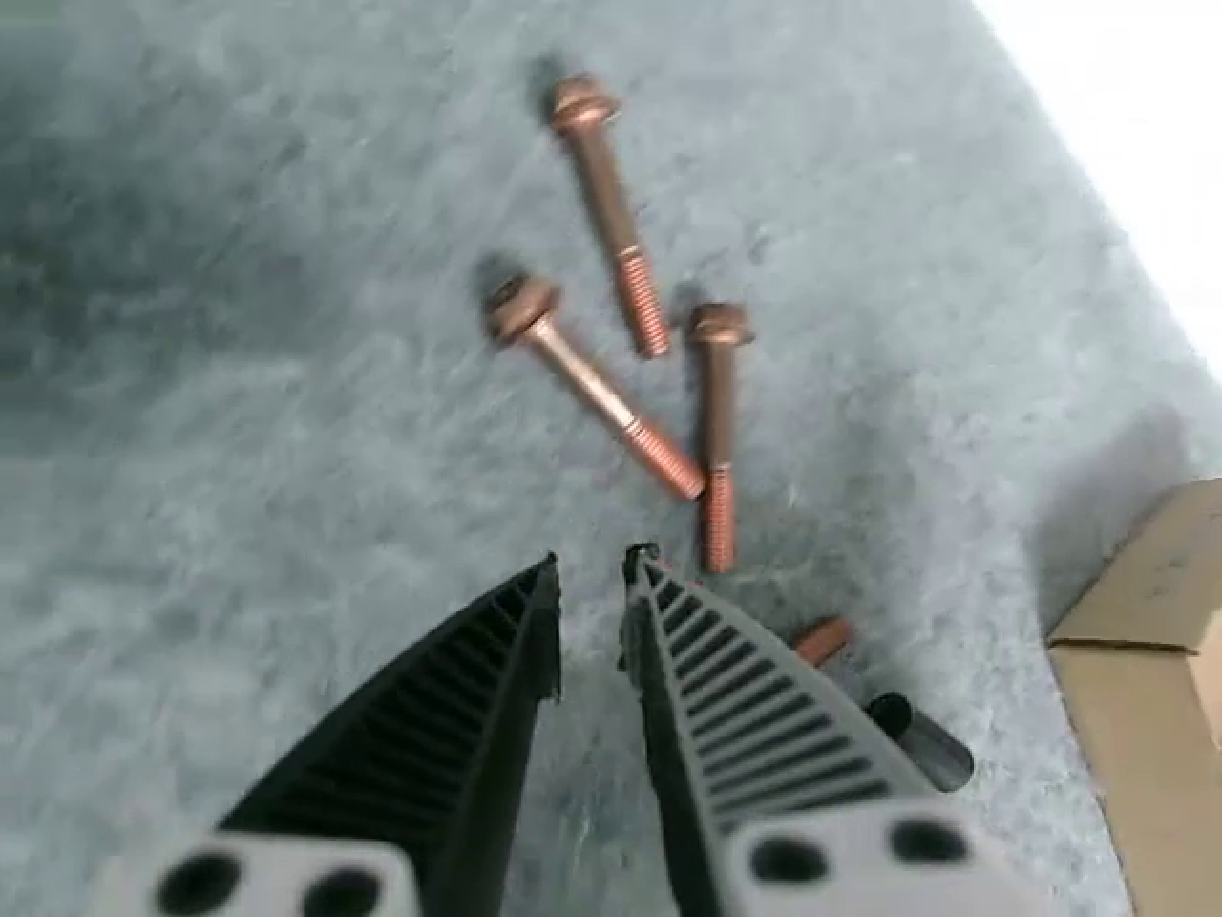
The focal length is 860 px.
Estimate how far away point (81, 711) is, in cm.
15.0
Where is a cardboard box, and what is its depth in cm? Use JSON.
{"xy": [1135, 650], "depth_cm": 29.9}
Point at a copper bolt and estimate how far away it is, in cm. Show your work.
Position in the image: (583, 106)
Endpoints: (577, 77), (634, 335)
Size in pixels = sqrt((634 - 577)^2 + (335 - 77)^2) = 264 px
True size: about 6.7 cm
Distance from the camera = focal length * true size / size in pixels = 860 * 6.7 / 264 = 21.8 cm
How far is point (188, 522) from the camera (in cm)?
16.4
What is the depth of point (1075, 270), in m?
0.38
